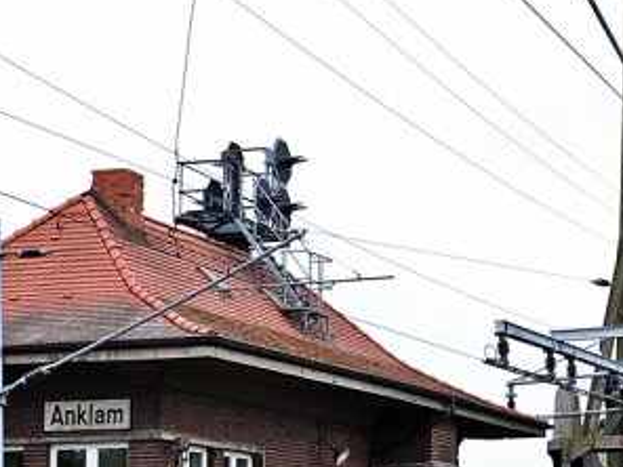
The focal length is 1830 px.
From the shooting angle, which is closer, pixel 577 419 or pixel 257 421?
pixel 257 421

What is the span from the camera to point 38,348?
23227 mm

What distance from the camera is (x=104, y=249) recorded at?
88.3 feet

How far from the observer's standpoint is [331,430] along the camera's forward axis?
28658 mm

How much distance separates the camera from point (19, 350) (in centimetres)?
2333

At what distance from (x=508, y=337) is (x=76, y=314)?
8.35m

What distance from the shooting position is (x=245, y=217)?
3239cm

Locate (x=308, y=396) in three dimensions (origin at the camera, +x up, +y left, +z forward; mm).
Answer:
(-2458, 49, 27699)

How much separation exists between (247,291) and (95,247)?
3.57 meters

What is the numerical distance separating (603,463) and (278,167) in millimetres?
8373

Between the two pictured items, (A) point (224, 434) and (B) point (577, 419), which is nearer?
(A) point (224, 434)

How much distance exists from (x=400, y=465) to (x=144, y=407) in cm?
797

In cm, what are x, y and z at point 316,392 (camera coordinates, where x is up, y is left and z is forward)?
(-240, -8, 2777)

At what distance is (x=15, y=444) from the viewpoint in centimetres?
2445

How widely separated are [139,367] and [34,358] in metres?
1.33

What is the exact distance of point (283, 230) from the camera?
106 feet

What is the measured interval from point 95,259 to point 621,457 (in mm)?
12744

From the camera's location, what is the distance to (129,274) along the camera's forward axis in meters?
25.9

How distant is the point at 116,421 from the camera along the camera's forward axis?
23849mm

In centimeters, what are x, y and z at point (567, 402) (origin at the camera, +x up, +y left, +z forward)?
(-328, -494, 3523)

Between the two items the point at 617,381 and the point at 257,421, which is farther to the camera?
the point at 617,381
